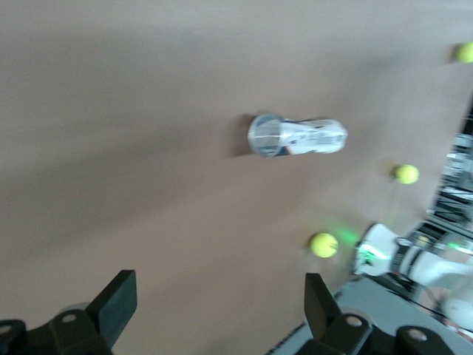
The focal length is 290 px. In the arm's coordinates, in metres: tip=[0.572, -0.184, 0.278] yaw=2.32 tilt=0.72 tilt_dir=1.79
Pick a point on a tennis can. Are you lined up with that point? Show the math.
Tennis can: pixel (295, 135)
Where the gripper would land if it went straight down: (98, 158)
Gap right in the picture: about 0.295 m
Gap up in the picture: about -0.009 m, ignoring height (the point only appears above the landing spot because of the viewpoint)
Picture right, in the arm's axes = (cos(yaw), sin(yaw)) = (cos(2.32), sin(2.32)) = (-0.681, 0.732)
Picture up, in the arm's axes = (-sin(yaw), cos(yaw)) = (-0.732, -0.681)
Move = gap right * picture right + gap up * picture up = 0.295 * (-0.681, 0.732) + (-0.009) * (-0.732, -0.681) = (-0.194, 0.222) m
Goal = tip + move = (0.572, -0.184) + (-0.194, 0.222) = (0.378, 0.038) m
Length of the move = sqrt((-0.194)^2 + 0.222^2) = 0.295 m
Lined up (within 0.02 m)? 0.295 >= 0.02, so no
